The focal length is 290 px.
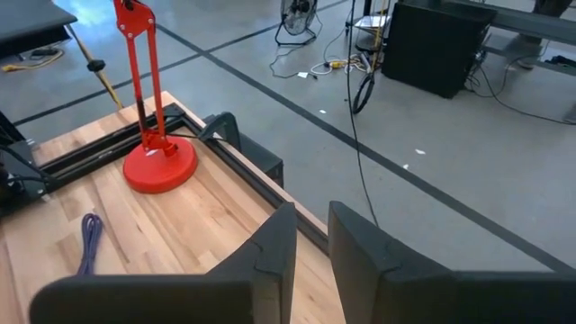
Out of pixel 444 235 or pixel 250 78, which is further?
pixel 250 78

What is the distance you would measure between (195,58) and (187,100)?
71.3cm

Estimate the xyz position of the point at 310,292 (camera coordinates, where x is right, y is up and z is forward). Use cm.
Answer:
(3.6, -19.0, 42.8)

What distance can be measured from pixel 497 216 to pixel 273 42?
2.44 metres

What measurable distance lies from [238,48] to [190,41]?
56.5cm

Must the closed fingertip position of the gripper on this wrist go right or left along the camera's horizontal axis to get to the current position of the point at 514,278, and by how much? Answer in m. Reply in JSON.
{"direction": "right", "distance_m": 0.019}

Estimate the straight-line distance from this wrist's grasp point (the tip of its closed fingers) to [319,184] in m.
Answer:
1.57

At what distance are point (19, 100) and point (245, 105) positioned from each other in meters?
1.90

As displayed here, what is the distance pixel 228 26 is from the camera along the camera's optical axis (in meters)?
3.31

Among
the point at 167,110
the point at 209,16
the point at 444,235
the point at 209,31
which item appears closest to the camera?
the point at 167,110

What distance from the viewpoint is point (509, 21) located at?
1878mm

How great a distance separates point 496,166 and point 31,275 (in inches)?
81.69

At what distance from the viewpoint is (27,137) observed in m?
2.04

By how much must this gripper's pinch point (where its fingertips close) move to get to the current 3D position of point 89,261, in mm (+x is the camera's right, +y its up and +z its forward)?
(-324, -138, 355)

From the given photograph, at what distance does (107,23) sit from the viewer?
3.49 m

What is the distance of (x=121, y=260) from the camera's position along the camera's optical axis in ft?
1.55

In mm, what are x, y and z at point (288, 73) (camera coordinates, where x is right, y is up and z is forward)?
(25, 783, 2534)

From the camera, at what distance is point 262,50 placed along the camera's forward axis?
2853 millimetres

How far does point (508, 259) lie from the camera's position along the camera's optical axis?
1.32 m

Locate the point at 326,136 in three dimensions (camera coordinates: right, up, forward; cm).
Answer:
(27.1, 18.2, 194.8)

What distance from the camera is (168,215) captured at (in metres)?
0.53

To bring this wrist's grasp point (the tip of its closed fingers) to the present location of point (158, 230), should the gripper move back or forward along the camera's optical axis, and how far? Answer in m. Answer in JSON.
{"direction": "forward", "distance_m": 0.401}

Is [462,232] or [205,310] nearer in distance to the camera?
[205,310]

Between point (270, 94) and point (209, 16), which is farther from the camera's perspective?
point (209, 16)

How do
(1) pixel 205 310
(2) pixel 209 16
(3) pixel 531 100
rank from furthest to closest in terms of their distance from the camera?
(2) pixel 209 16 > (3) pixel 531 100 > (1) pixel 205 310

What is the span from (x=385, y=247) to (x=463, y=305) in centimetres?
3.1

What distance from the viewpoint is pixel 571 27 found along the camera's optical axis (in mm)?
1715
